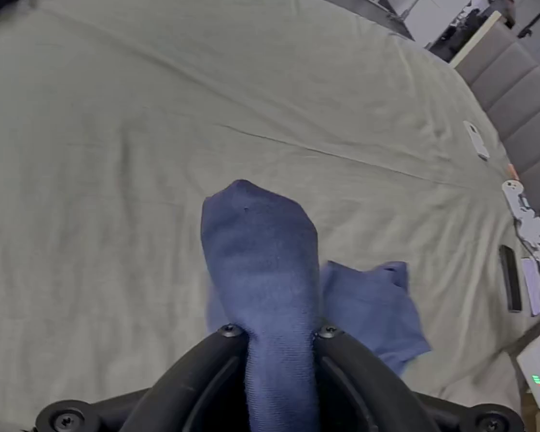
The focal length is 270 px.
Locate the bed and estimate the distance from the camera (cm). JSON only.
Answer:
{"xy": [69, 147], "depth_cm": 26.8}

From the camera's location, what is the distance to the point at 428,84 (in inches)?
28.87

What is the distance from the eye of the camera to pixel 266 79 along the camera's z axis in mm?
435

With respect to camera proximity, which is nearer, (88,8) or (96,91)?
(96,91)

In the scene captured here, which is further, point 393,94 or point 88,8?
point 393,94

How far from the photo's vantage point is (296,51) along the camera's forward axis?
516 mm

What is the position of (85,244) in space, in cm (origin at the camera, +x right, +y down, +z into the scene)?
(-18.6, 3.2, 23.8)

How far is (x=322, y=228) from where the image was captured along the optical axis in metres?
0.34

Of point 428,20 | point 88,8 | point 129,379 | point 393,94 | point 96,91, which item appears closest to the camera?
point 129,379

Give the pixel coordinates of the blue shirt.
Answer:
[264,272]

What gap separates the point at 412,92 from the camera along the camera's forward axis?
0.65 metres

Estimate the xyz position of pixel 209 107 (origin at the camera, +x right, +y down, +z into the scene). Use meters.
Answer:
(-0.087, -0.153, 0.365)

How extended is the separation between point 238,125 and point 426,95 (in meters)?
0.64

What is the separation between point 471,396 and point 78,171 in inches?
25.82

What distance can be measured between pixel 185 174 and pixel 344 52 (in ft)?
1.81

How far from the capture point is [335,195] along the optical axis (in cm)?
37.7

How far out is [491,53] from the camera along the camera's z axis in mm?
777

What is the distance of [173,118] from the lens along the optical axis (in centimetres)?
33.5

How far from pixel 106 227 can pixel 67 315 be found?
0.325ft
